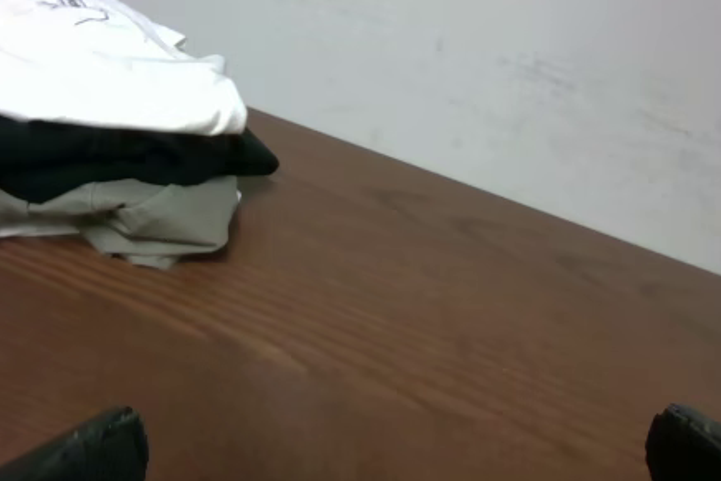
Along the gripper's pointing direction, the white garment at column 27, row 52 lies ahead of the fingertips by 24.0 cm.
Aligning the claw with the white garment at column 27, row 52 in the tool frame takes 20.7 cm to the left and 3.8 cm up.
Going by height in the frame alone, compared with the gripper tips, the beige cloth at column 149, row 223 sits higher.
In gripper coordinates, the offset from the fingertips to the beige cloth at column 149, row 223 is 15.1 cm to the left, 5.8 cm down and 22.3 cm forward.
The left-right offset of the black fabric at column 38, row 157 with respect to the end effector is 19.1 cm to the left.
